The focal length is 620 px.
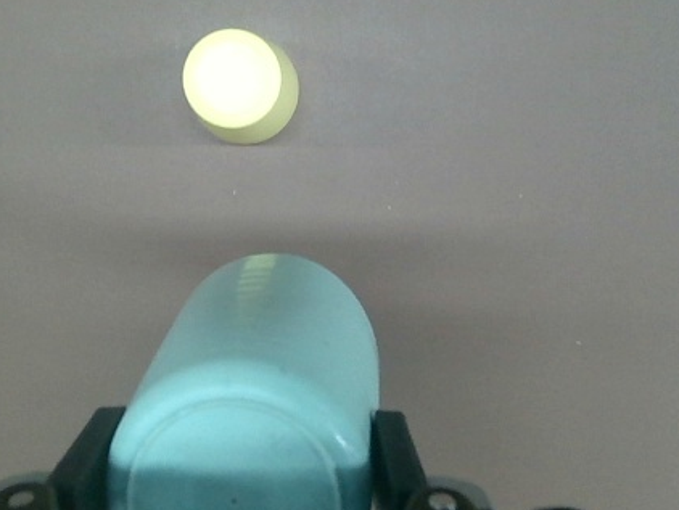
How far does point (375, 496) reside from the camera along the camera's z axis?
143mm

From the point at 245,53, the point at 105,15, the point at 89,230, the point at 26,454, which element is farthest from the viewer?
the point at 26,454

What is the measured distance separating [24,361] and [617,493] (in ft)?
1.499

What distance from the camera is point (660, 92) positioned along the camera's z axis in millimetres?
444

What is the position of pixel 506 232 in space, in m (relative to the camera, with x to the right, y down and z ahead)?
(0.118, -0.017, 0.456)

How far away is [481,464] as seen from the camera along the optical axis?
0.487 meters

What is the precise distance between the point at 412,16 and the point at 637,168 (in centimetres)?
19.3

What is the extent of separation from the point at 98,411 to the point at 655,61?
0.438m

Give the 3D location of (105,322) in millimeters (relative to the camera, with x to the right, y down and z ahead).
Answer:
(-172, 49, 450)

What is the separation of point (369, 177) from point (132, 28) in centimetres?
19.5

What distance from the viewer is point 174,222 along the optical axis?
0.439 m

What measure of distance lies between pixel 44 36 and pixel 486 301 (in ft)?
1.203

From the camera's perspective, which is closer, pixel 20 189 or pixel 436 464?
pixel 20 189

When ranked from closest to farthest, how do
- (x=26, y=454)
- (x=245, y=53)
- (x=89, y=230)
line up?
(x=245, y=53) < (x=89, y=230) < (x=26, y=454)

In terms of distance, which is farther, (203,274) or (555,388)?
(555,388)

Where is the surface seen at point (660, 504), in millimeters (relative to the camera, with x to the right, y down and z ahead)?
(243, 189, 502)

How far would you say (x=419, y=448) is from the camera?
0.482m

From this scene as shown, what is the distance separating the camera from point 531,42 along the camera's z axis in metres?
0.432

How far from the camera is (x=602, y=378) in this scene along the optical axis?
1.576 feet

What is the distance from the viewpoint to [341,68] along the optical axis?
16.81 inches

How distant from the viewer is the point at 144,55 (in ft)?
1.366

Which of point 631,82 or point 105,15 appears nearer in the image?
point 105,15
